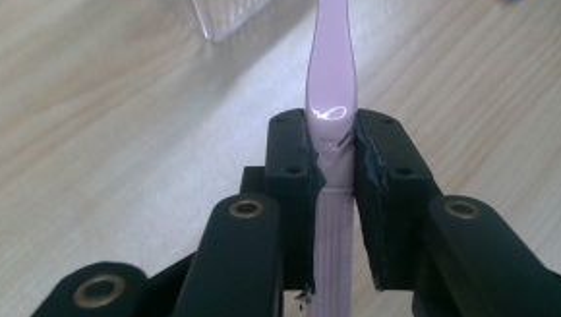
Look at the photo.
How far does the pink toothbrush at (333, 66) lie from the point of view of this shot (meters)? 0.098 m
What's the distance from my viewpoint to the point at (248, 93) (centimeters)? 22.4 cm
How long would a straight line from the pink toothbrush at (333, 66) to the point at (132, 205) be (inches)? 5.7 in
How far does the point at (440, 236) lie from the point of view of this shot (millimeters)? 70 mm
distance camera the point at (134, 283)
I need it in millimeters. 63 mm
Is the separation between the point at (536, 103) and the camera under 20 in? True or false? true
